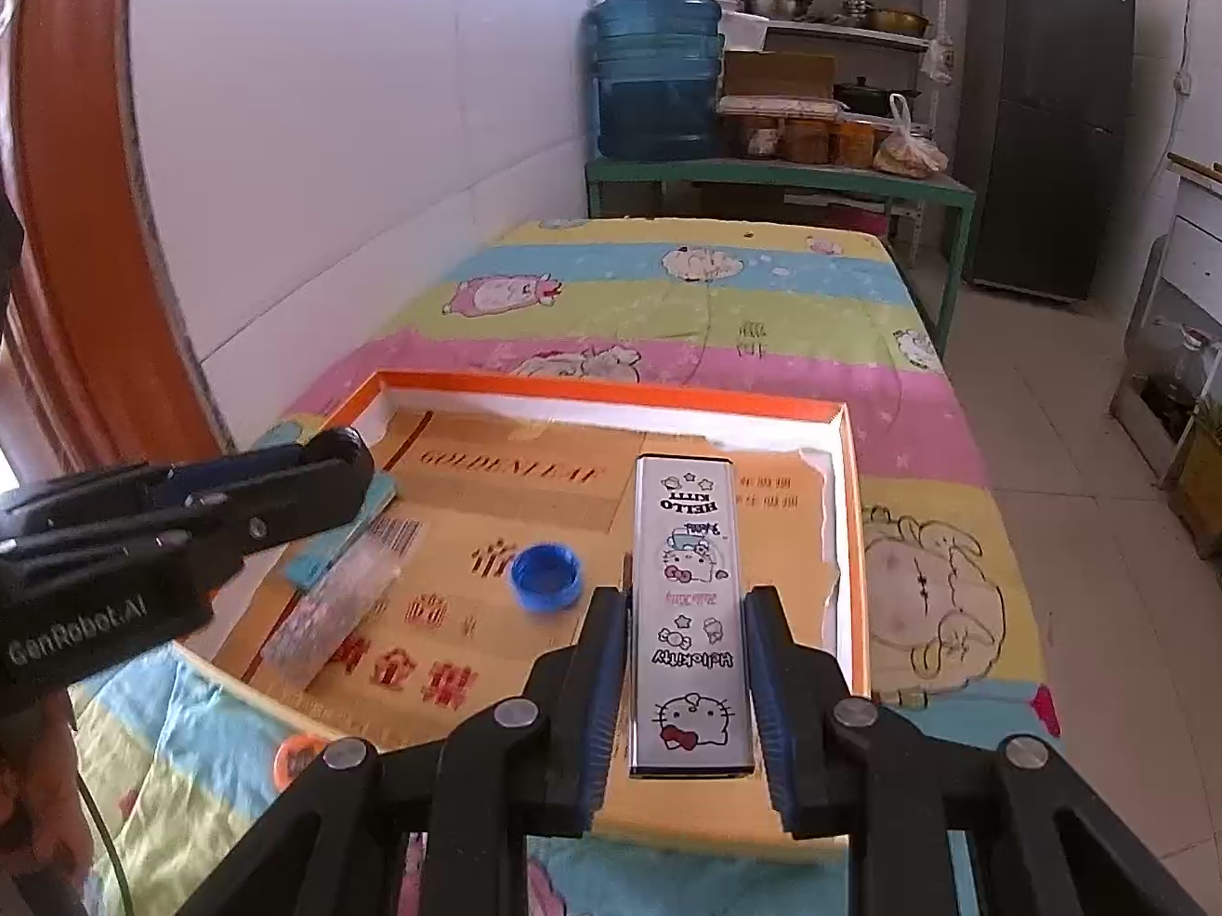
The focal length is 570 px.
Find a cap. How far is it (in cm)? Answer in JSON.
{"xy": [546, 571], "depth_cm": 24.7}
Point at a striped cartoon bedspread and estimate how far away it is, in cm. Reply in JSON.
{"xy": [799, 311], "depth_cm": 48.4}
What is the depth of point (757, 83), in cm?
104.1
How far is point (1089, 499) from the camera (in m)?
1.048
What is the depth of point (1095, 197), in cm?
162.3
